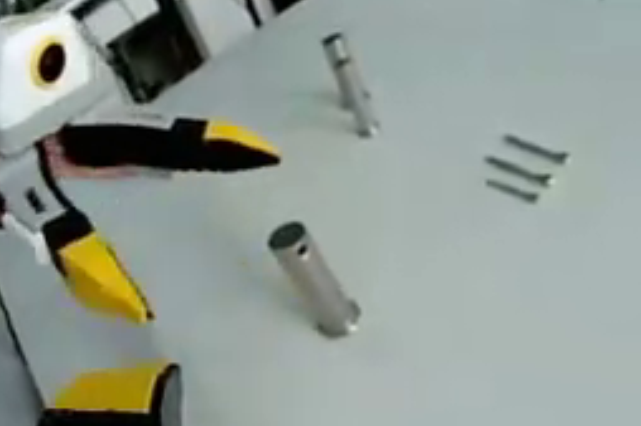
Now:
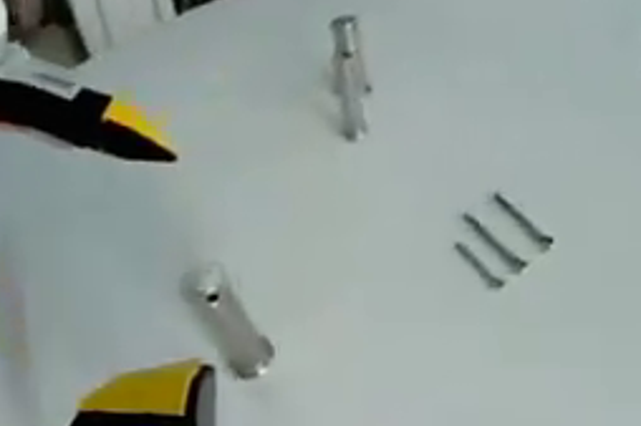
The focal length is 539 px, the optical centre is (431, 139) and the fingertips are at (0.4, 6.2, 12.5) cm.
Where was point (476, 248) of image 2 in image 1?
[503, 178]
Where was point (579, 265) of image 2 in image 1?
[594, 168]
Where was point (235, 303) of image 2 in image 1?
[321, 262]
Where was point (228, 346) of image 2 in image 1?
[317, 309]
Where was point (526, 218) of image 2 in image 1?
[538, 147]
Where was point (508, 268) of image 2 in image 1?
[536, 184]
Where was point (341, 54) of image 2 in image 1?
[339, 64]
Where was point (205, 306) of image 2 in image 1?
[296, 261]
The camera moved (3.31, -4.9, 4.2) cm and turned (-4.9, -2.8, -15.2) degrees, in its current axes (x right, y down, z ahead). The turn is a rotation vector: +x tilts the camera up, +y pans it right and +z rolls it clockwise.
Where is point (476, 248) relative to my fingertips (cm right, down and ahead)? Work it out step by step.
In image 1: (503, 178)
Lens distortion: small
With the camera's turn undone = (503, 178) rotated by (4.9, 2.8, 15.2) degrees = (523, 154)
Disparity in y = 154 - 248 = -94 px
Pixels from centre = 154 - 139 = 15 px
Depth = (focal length * move down - pixels from centre * move ahead) / disparity = (539 * (-4.9) - 15 * 4.2) / (-94) = (-2641.1 - 63) / (-94) = -2704.1 / (-94) = 28.8 cm
Right of the camera = (x - centre x) * depth / focal length = (476 - 431) * 28.8 / 539 = 2.4 cm
Down from the camera = (y - centre y) * depth / focal length = (248 - 139) * 28.8 / 539 = 5.8 cm
Offset = (right, down, depth) - fingertips = (2.4, 5.8, 28.8) - (0.4, 6.2, 12.5) = (2.0, -0.4, 16.3) cm
Would closing now pinch that exact spot? no
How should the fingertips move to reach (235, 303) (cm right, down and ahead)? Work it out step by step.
In image 1: (321, 262)
Lens distortion: too large to triangulate
Estimated depth ≈ 21.0 cm
Right of the camera ≈ -8.3 cm
Down from the camera ≈ 7.0 cm
Offset = (right, down, depth) - fingertips = (-8.3, 7.0, 21.0) - (0.4, 6.2, 12.5) = (-8.7, 0.8, 8.5) cm
Would closing now pinch that exact spot? no
